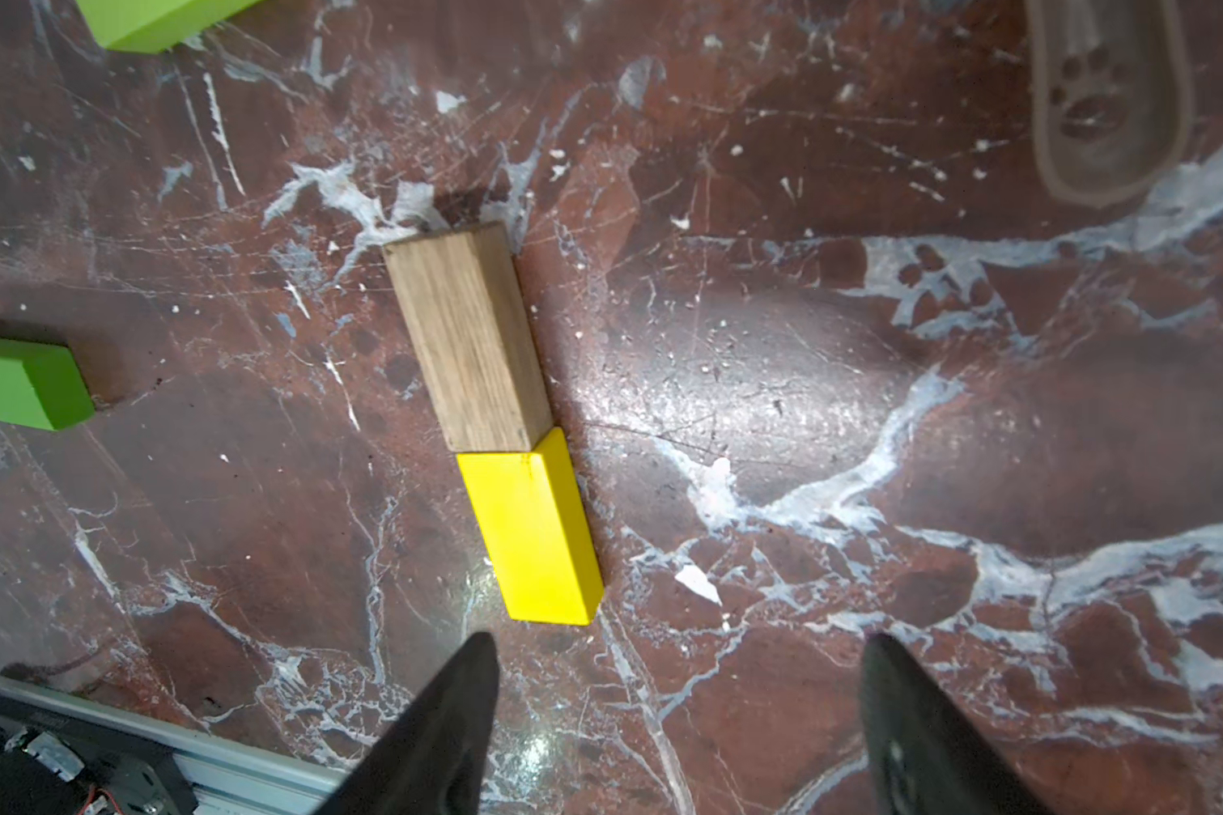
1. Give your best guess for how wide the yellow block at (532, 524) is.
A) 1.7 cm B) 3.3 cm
B)
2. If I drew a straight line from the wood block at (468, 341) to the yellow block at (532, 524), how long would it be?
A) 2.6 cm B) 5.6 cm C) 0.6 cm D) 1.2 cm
B)
